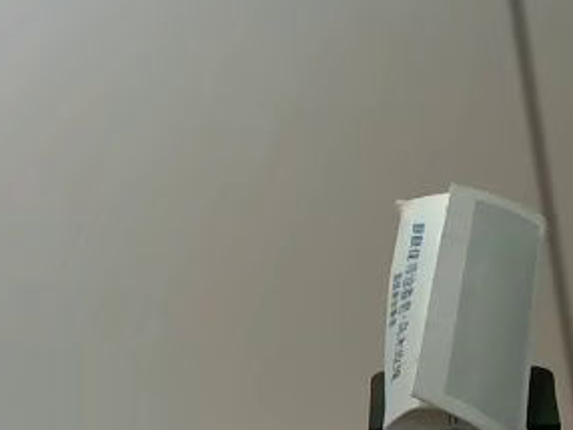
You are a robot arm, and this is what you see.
(1) Work out how far the spot at pixel (161,111) is from the camera's viewpoint. Answer in inches. Roughly is fine. Answer in a sentence.
Solution: From where the picture was taken, the spot at pixel (161,111) is about 20 in away.
(2) What is the Euclidean distance between the spot at pixel (53,223) and the spot at pixel (489,45)? Answer in inches. Roughly is fine. Answer in a sentence.
Solution: Measured point to point, the spot at pixel (53,223) and the spot at pixel (489,45) are 12 in apart.
(3) is the camera less than 13 in away from the spot at pixel (171,63)
Solution: No.
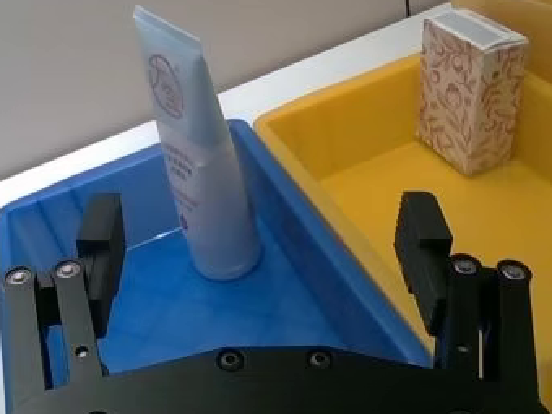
(4) Work out how far the spot at pixel (297,2) is from the camera's viewpoint. Answer in inches. Roughly is fine. Answer in a sentence.
Solution: From where the picture was taken, the spot at pixel (297,2) is about 24 in away.
(5) What is the Euclidean distance between the spot at pixel (351,335) and the spot at pixel (258,172)? Answer in inches. Roughly is fine. Answer in a sentence.
Solution: Measured point to point, the spot at pixel (351,335) and the spot at pixel (258,172) are 5 in apart.
(6) is the camera less than 8 in away from the spot at pixel (351,335)
Solution: No.
